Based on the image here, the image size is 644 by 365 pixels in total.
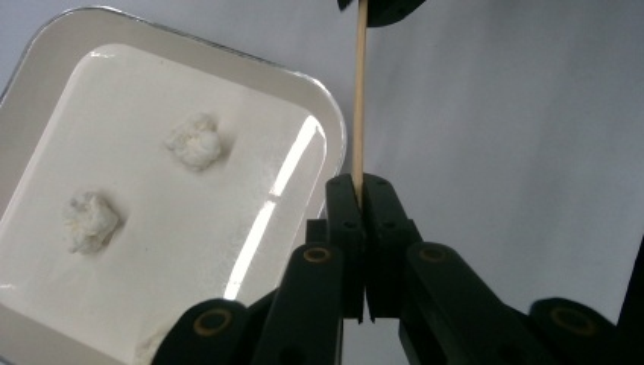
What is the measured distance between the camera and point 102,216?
0.140m

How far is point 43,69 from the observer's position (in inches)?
5.95

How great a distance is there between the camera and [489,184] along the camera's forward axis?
14.2cm

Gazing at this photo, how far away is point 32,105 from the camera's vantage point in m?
0.152

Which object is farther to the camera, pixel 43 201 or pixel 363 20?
pixel 43 201

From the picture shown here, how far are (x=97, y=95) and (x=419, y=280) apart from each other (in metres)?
0.171

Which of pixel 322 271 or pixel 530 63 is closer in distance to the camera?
pixel 322 271

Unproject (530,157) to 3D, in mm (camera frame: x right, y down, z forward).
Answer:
(91, -11, 142)

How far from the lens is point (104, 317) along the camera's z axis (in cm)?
14.6

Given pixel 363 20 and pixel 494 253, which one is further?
pixel 494 253

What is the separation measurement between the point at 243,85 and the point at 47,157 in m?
0.101

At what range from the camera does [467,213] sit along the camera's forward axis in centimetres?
14.2

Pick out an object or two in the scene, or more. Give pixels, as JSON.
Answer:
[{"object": "thin wooden skewer", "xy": [359, 92]}]

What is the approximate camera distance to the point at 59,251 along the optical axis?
0.151 metres

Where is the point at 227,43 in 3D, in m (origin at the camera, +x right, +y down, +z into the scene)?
(-0.047, -0.068, 0.160)

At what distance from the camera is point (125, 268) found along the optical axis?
0.148 m

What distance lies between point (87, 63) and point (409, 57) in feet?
0.514

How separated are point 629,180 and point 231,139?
17.2 cm
